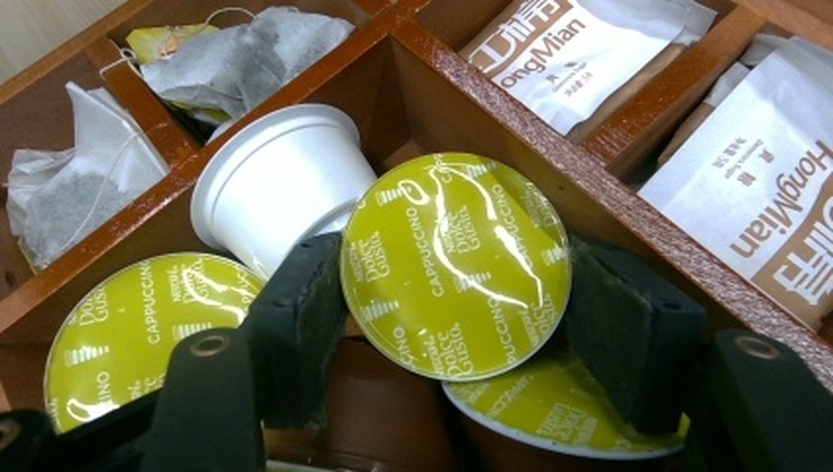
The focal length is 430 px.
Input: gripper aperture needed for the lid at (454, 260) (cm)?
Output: To fit around the lid at (454, 260), the fingers should spread 4.4cm.
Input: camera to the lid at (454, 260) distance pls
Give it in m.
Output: The lid at (454, 260) appears at a camera distance of 0.082m.
